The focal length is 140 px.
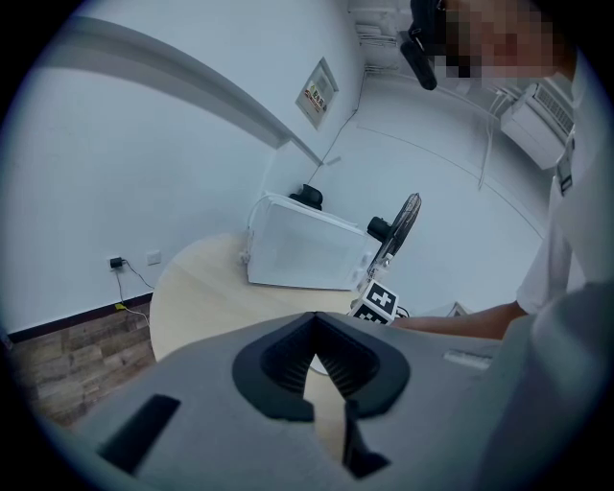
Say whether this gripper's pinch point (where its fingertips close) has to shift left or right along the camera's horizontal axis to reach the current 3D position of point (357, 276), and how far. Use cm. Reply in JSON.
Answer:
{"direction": "right", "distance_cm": 18.6}

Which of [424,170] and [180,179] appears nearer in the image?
[180,179]

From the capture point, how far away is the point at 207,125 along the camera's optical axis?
59.9 centimetres

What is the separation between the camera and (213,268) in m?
0.41

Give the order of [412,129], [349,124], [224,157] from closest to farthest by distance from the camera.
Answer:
[224,157] < [412,129] < [349,124]

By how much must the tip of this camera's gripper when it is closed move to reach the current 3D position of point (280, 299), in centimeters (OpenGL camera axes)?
(-9.8, -11.8, -30.6)

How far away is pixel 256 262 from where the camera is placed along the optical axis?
0.39 m

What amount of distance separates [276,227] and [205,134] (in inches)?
33.21

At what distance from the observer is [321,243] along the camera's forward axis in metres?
0.44

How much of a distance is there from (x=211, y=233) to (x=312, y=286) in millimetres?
963

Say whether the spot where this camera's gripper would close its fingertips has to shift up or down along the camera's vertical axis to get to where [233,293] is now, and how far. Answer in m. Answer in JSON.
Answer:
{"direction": "down", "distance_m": 0.086}

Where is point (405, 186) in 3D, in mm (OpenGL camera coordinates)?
(1035, 618, -1361)

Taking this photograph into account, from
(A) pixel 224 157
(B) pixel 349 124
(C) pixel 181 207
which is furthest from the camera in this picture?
(B) pixel 349 124

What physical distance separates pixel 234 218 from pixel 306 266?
0.98m

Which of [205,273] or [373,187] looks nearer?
[205,273]

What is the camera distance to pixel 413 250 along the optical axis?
55.25 inches

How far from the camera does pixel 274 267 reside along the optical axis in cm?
41.5

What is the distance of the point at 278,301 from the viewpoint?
0.40 m

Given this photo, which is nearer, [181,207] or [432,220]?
[181,207]

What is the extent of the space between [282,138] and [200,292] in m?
1.31

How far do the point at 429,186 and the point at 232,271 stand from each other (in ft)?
6.18

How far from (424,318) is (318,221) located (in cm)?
34.0

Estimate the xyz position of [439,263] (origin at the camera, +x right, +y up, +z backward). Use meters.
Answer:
(1.439, -0.226, -1.292)

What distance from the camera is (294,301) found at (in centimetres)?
43.2

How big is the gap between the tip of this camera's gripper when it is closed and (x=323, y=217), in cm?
32.7

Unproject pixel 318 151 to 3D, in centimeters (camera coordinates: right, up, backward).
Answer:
(9.3, 99.0, -142.1)

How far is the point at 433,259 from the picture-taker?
4.330ft
